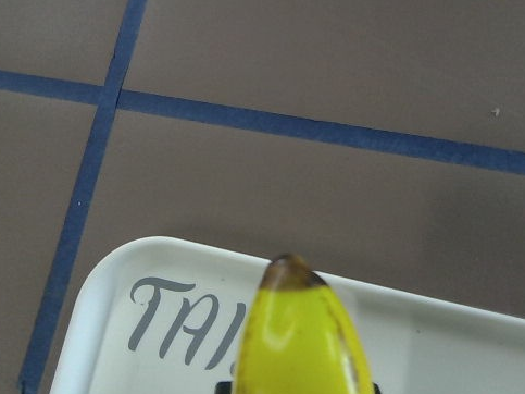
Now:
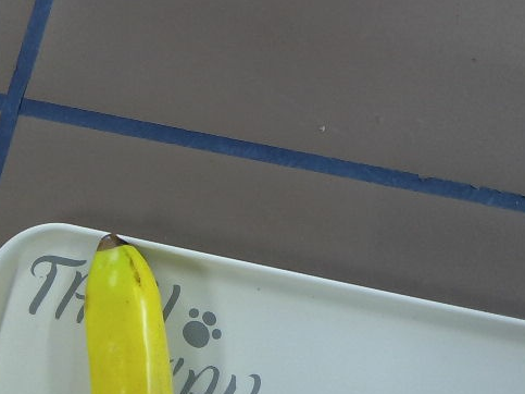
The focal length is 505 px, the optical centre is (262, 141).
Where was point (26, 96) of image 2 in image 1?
[125, 87]
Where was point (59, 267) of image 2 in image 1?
[163, 292]
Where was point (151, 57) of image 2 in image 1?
[267, 33]
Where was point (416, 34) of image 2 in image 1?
out of view
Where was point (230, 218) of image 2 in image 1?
[376, 232]
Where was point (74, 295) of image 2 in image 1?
[181, 328]
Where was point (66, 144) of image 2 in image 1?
[170, 141]
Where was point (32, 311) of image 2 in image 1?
[131, 347]
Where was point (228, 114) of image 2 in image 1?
[366, 98]
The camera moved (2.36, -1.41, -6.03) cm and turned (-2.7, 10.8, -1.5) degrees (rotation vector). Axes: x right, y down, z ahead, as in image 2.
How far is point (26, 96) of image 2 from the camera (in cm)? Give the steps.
Match in image 1: (125, 87)
Lens distortion: small
Corrected for the turn = (125, 87) rotated by (2.7, -10.8, 1.5) degrees = (17, 53)
Shift in y = 53 - 96 = -43 px
Pixels from centre = 53 - 141 = -88 px
Depth = (focal length * move down - pixels from centre * move ahead) / shift = (505 * (-1.41) - (-88) * (-6.03)) / (-43) = (-712.05 - 530.64) / (-43) = -1242.69 / (-43) = 28.9 cm
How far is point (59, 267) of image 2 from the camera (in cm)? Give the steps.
Match in image 1: (163, 292)
Lens distortion: small
Corrected for the turn = (163, 292) rotated by (2.7, -10.8, 1.5) degrees = (57, 270)
Shift in y = 270 - 267 = 3 px, too small to triangulate
Depth by eye ~ 26.7 cm
